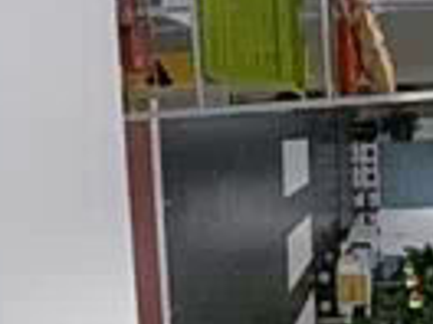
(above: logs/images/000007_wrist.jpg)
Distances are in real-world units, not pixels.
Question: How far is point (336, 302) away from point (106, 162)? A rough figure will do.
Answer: Somewhere around 835 cm.

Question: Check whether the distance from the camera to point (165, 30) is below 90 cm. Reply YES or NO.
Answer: NO

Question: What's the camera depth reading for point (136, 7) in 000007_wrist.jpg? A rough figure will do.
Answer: Maybe 166 cm.

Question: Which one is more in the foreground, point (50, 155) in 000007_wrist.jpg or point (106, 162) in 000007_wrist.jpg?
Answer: Point (50, 155) in 000007_wrist.jpg sits closer.

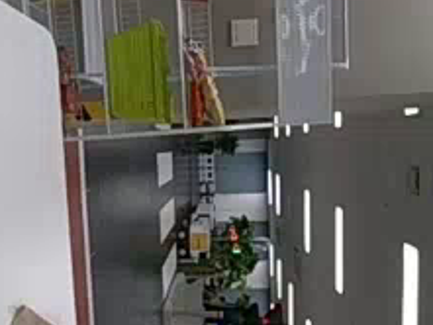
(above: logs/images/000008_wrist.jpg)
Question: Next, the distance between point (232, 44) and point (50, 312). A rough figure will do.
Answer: About 181 cm, straight-line.

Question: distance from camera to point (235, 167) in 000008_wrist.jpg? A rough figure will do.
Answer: 820 cm, roughly.

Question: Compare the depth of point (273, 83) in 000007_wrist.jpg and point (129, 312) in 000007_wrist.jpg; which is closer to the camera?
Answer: The closer one is point (129, 312) in 000007_wrist.jpg.

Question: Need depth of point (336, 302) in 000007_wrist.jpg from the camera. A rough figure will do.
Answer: It's 863 cm away.

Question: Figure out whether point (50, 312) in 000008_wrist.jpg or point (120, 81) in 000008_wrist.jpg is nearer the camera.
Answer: Point (50, 312) in 000008_wrist.jpg is closer to the camera.

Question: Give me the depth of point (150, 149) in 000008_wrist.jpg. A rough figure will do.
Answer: Somewhere near 609 cm.

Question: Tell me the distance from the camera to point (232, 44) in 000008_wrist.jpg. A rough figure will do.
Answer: The camera is 215 cm from point (232, 44) in 000008_wrist.jpg.

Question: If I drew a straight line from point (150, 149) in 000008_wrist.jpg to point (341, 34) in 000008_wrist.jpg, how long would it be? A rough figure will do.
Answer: My estimate is 435 cm.

